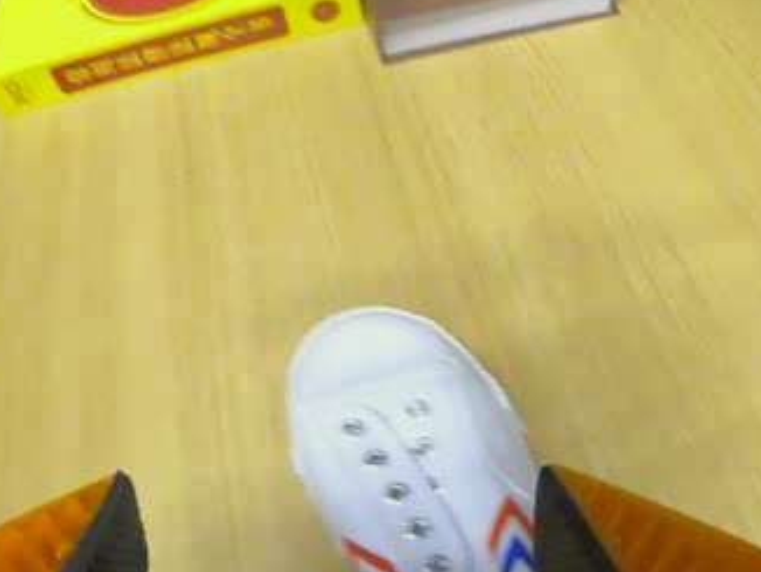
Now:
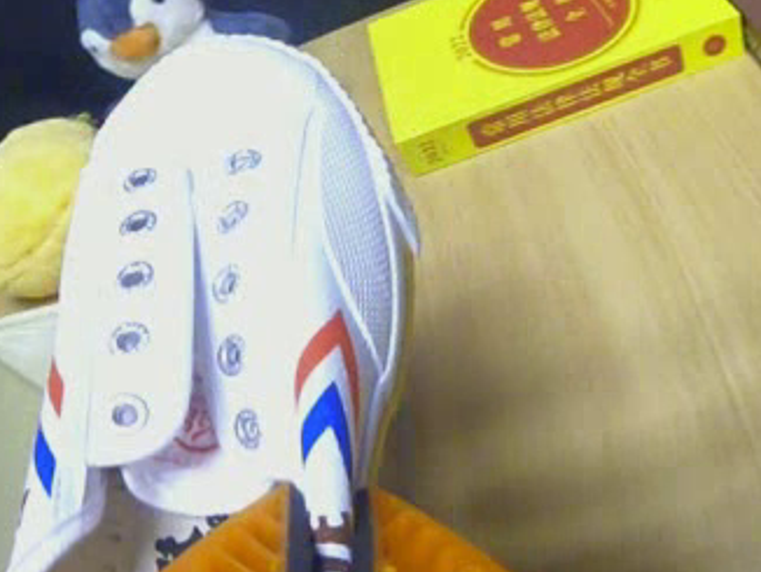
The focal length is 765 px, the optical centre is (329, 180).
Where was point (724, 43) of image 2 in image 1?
[337, 9]
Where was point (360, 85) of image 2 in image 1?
out of view
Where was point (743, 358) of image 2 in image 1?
[236, 348]
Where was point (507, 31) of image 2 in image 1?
out of view
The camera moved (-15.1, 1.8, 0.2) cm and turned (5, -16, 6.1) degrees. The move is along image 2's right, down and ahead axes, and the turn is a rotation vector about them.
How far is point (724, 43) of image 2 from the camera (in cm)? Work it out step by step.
Same point in image 1: (337, 9)
Lens distortion: too large to triangulate
Depth ≈ 49.1 cm
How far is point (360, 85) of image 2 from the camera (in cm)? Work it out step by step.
Same point in image 1: out of view, so can't triangulate
Depth ≈ 65.8 cm
